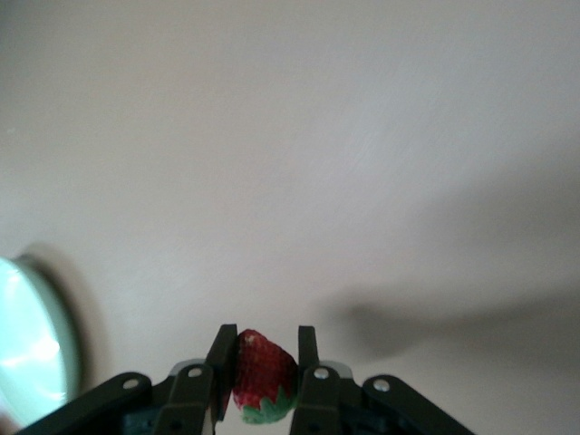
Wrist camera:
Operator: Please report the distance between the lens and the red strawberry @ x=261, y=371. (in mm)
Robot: 138 mm
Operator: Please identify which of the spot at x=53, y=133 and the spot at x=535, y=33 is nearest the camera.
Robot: the spot at x=535, y=33
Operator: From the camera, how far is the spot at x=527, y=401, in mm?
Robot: 164 mm
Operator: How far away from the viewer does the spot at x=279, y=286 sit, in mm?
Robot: 223 mm
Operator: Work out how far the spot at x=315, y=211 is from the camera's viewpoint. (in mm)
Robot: 204 mm
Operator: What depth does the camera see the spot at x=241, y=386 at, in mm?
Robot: 138 mm
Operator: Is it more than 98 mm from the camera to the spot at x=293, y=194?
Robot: yes
